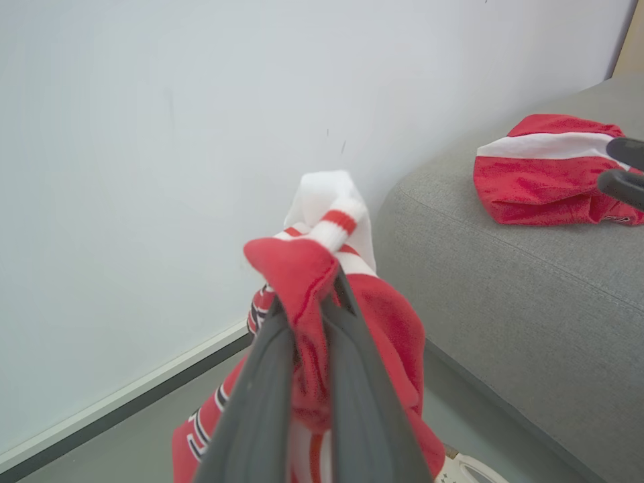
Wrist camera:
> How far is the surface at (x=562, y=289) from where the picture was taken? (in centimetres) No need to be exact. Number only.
35
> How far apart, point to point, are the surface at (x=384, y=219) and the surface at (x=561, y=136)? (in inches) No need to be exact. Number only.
10
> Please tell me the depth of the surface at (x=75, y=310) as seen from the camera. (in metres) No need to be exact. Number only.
0.42
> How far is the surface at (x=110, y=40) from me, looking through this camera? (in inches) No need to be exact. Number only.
13
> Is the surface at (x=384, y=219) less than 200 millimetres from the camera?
No
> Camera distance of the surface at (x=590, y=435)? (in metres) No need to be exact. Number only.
0.34
